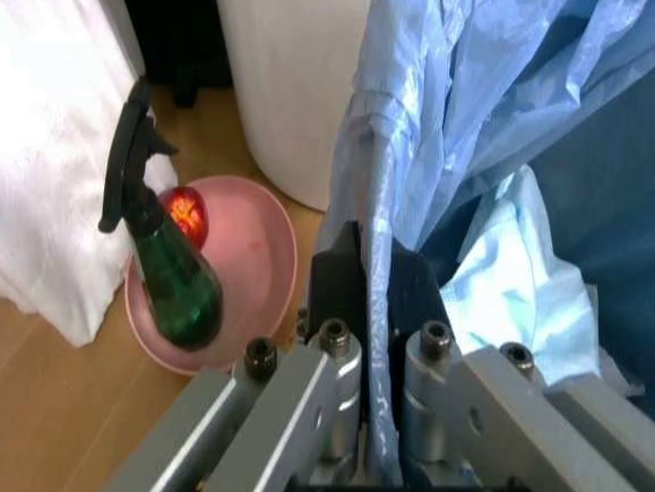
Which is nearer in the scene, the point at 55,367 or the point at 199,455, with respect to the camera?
the point at 199,455

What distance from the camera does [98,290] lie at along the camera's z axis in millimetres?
470

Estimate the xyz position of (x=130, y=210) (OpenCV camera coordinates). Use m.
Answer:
(-0.172, -0.023, 0.323)

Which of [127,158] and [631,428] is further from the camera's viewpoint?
[127,158]

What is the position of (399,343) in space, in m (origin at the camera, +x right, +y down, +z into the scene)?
(0.019, 0.020, 0.098)

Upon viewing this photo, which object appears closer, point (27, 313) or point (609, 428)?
point (609, 428)

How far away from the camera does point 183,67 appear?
0.65 m

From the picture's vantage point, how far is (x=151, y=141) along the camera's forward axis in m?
0.34

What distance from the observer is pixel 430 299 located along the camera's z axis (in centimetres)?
10.5

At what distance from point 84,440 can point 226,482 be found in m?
0.48

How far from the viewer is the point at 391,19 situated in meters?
0.13

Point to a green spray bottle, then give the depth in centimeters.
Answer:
(166,275), 38.7 centimeters

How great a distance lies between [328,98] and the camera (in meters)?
0.44

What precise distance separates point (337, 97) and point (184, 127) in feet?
1.05

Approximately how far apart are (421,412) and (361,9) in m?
0.34

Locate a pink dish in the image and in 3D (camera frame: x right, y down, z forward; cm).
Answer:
[261, 270], at (-9.1, 2.6, 51.5)

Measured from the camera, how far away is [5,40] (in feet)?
1.05

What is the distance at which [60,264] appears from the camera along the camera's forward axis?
0.41 meters

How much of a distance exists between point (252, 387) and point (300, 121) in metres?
0.41
